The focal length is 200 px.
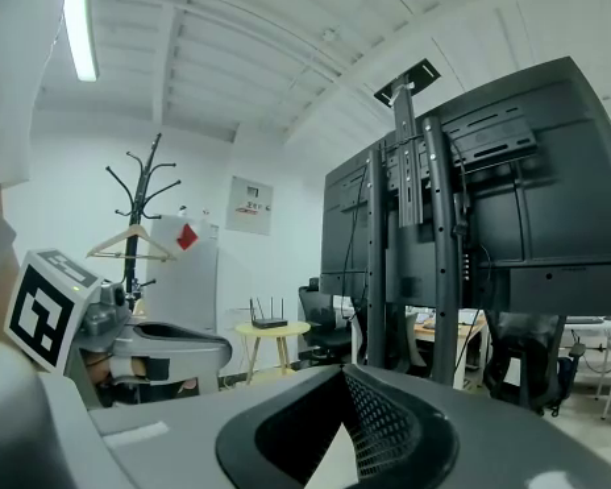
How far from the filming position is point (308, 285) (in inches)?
94.88

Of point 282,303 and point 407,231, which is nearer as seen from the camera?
point 407,231

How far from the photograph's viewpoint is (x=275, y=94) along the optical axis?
186.3 centimetres

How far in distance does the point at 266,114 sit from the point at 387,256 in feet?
7.526

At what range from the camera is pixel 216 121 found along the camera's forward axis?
2235 millimetres

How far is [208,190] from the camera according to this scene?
2.068 m

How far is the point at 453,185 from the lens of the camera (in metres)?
0.379

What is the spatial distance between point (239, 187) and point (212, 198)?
295mm

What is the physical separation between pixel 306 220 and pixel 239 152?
1122mm

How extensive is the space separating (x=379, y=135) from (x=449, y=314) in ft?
8.330

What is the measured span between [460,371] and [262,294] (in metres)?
1.878

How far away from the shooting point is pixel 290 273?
229.9 centimetres

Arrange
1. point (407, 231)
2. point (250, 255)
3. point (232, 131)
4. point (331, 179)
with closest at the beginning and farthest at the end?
point (407, 231), point (331, 179), point (250, 255), point (232, 131)

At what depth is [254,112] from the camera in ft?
6.983

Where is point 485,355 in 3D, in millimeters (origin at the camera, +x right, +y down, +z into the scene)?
(1636, 1000, 1201)

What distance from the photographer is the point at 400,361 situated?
3.342 ft

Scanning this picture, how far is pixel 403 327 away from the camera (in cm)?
104.3

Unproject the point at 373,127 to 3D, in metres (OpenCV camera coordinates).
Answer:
(0.753, -1.420, 2.145)

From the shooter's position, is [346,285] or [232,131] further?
[232,131]

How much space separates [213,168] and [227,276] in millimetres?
1192

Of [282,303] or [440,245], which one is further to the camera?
[282,303]

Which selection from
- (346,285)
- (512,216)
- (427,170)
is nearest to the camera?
(512,216)

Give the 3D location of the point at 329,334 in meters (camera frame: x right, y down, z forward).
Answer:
(0.261, 1.030, 2.135)
